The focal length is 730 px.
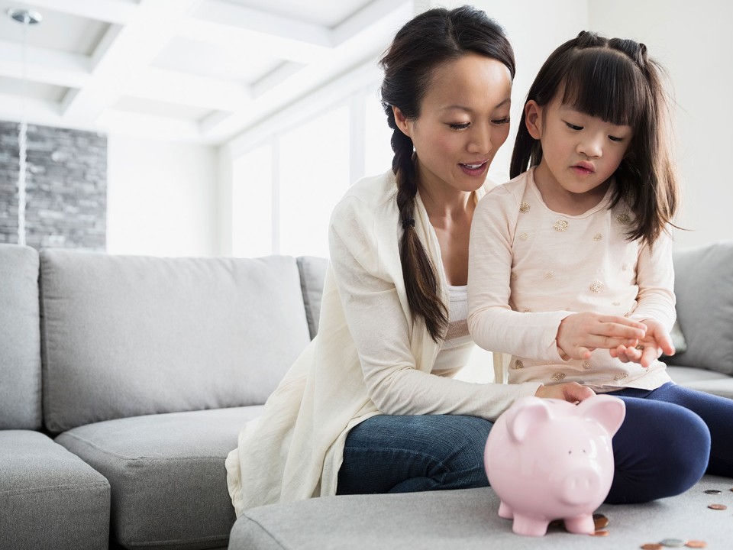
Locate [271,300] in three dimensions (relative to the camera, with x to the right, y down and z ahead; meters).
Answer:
(-0.29, 0.08, 2.28)

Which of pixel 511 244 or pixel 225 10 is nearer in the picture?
pixel 511 244

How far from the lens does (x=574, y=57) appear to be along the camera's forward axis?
119 cm

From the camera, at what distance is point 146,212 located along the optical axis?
7881mm

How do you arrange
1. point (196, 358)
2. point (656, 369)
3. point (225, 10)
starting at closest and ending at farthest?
point (656, 369)
point (196, 358)
point (225, 10)

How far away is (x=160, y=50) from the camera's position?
215 inches

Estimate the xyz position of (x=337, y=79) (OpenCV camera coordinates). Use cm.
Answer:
(-24, -159, 594)

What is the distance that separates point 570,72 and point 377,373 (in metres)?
0.58

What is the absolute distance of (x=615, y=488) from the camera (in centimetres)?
94

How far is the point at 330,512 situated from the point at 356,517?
4 cm

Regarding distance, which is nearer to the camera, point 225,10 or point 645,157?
point 645,157

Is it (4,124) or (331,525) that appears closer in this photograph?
(331,525)

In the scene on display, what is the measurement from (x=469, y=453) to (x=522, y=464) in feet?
0.89

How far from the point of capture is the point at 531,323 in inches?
41.3

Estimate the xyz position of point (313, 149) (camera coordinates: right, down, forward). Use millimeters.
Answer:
(-466, -1108, 6456)

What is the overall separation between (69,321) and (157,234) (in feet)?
20.2

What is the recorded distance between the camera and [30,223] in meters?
6.99

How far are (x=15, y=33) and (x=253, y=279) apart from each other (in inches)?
167

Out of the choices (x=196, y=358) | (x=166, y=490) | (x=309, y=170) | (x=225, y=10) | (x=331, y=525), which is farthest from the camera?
(x=309, y=170)

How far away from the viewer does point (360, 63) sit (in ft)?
18.5

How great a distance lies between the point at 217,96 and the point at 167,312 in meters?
4.82

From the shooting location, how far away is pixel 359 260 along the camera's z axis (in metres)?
1.23

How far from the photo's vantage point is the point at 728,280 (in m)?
2.54
